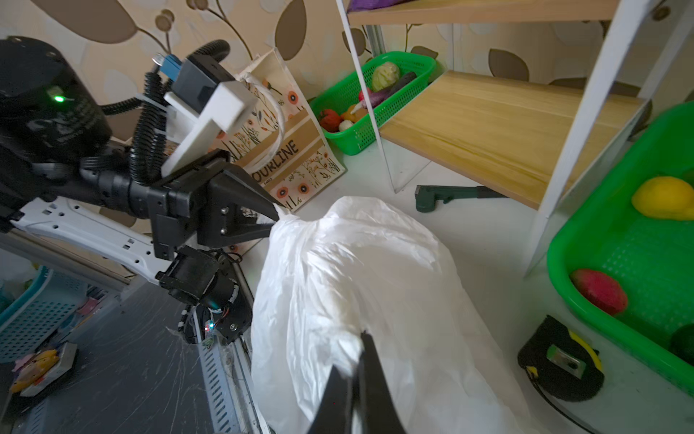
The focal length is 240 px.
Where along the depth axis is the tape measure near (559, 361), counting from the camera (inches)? Estimated at 10.9 inches.
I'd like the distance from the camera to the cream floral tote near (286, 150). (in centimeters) About 58.1 centimeters.
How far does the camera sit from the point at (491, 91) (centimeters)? The point at (491, 91) sits about 39.9 centimeters away.
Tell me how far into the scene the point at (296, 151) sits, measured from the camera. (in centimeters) The camera is 59.7 centimeters from the point at (296, 151).
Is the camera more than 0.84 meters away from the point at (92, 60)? No
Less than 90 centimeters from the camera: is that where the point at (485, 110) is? Yes
